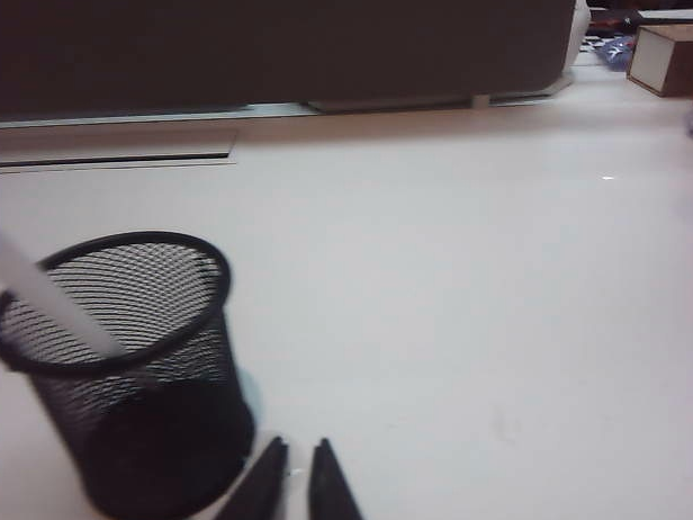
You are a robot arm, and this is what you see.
- does the point at (483, 46) sit further than 30 centimeters away from the lens
- Yep.
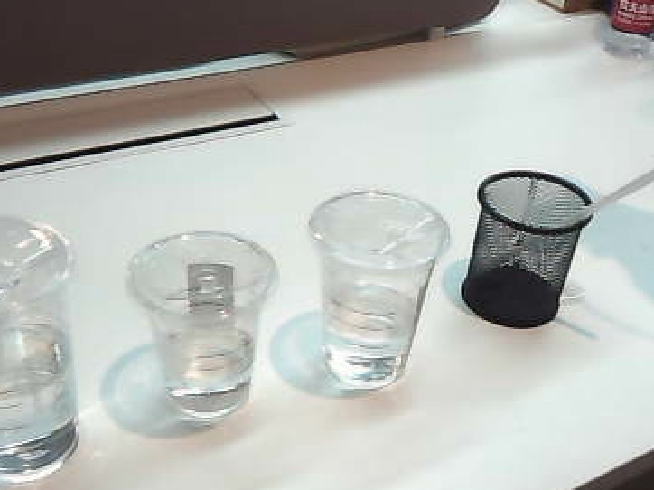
- does the point at (152, 288) sit further than 72 centimeters away from the lens
- Nope.
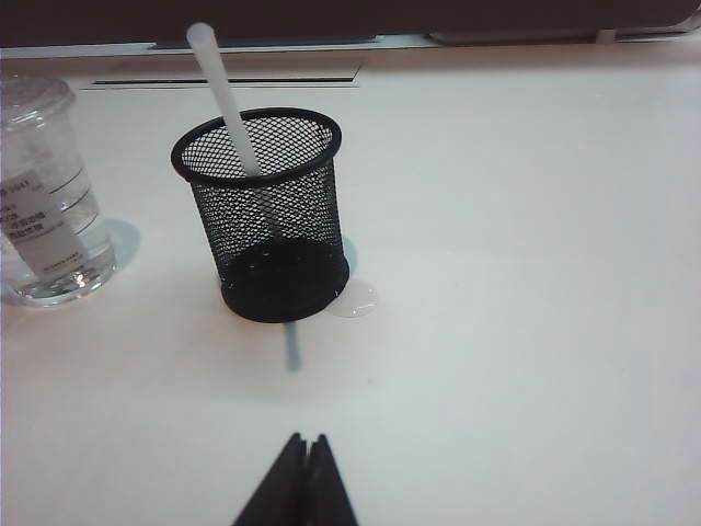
- does the point at (91, 242) sit further than 22 centimeters away from the lens
- Yep.
